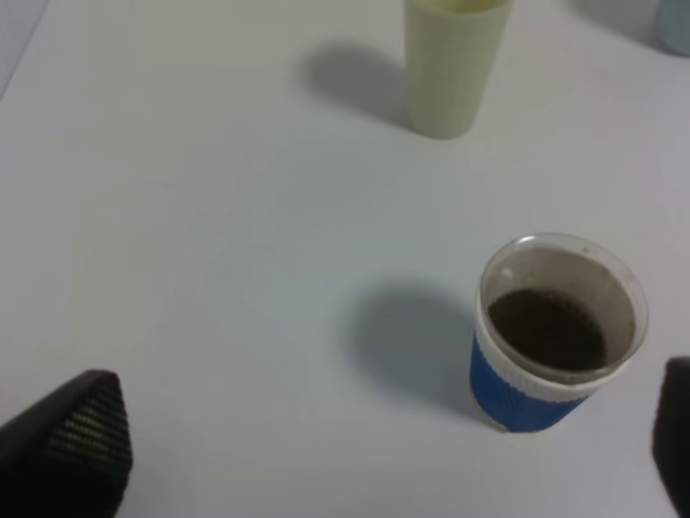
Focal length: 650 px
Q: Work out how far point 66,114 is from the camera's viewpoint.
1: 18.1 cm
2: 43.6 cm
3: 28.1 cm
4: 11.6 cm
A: 2
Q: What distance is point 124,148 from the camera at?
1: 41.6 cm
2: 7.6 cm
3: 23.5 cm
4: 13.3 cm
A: 1
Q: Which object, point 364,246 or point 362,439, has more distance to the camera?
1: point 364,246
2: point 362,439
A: 1
